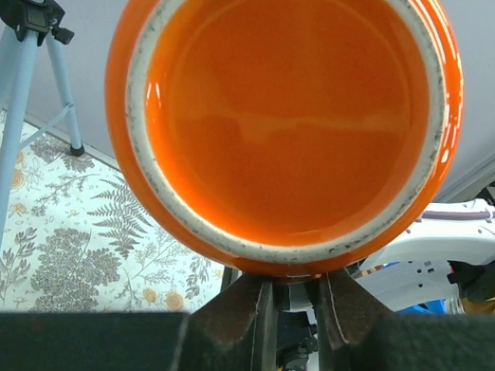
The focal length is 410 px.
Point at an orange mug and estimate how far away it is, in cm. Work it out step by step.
Pixel: (285, 78)
Edges: (108, 120), (461, 120)
Span in pixels = 461 − 108 = 353 px
True span ≈ 8.0 cm
Distance from the camera = focal length × true span ÷ span in pixels = 410 × 8.0 ÷ 353 = 9.3 cm
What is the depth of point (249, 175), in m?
0.098
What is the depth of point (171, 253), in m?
0.654
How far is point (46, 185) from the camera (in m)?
0.579
